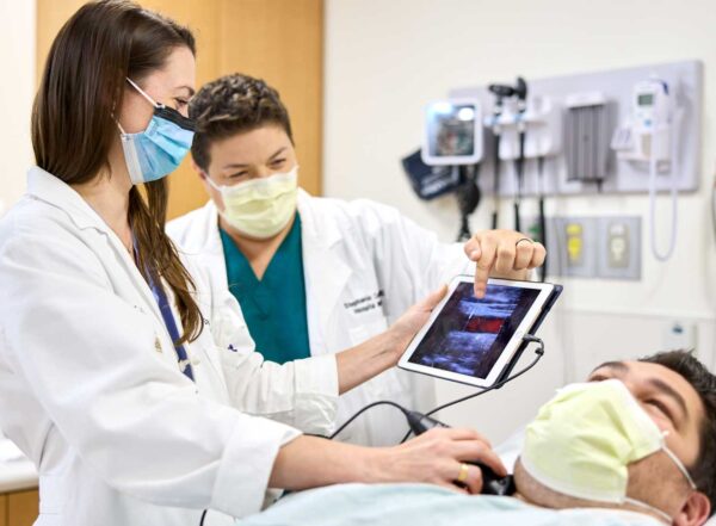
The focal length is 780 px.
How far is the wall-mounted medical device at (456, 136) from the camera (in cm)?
243.6
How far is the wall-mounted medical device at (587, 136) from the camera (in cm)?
225.0
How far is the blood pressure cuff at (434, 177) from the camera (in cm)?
258.2
